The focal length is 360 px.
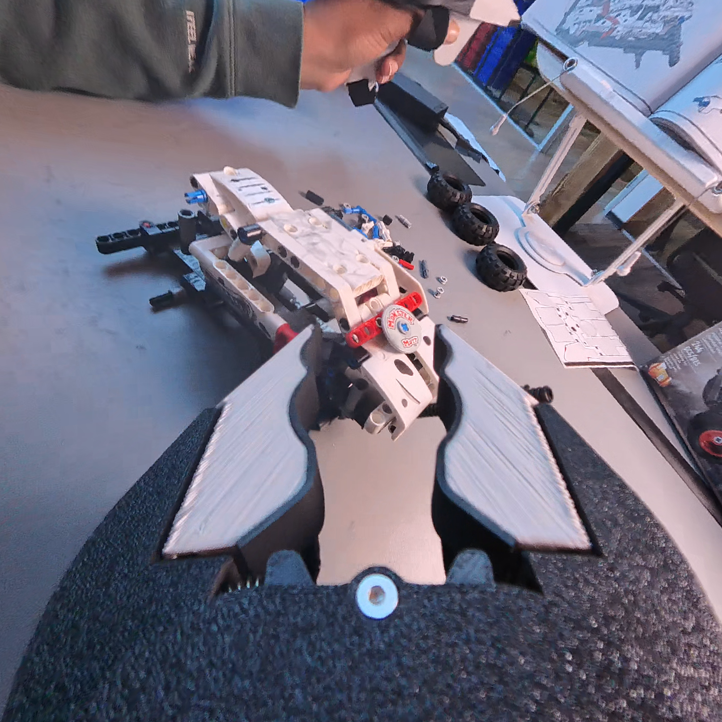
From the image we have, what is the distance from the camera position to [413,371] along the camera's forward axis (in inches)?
6.38

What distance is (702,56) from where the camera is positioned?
0.975 feet

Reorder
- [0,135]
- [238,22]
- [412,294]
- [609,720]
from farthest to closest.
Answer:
[238,22]
[0,135]
[412,294]
[609,720]

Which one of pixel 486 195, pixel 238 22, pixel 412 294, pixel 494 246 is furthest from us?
pixel 486 195

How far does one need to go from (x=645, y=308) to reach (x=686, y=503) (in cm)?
221.4

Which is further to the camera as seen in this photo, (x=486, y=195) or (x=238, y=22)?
(x=486, y=195)

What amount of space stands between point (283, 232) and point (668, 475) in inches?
15.05

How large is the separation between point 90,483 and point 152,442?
2.7cm

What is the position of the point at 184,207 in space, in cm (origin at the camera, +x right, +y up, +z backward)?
(-12.7, 11.2, -27.3)

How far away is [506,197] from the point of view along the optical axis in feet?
1.730

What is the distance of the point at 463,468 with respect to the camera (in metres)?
0.075

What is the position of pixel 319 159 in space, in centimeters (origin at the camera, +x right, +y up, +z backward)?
(-4.2, 21.2, -38.7)

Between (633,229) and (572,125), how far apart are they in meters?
3.715

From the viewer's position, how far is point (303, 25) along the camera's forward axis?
297 mm

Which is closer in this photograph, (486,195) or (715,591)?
(715,591)

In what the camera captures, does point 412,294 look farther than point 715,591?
No

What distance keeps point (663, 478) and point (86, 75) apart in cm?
57.1

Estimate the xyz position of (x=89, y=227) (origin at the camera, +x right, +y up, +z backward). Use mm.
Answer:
(-165, 81, -232)

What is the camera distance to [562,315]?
391 millimetres

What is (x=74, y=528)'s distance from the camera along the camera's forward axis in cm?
14.9

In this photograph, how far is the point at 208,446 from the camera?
83mm

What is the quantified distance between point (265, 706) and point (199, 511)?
35 millimetres

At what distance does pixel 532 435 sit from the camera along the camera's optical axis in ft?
0.270
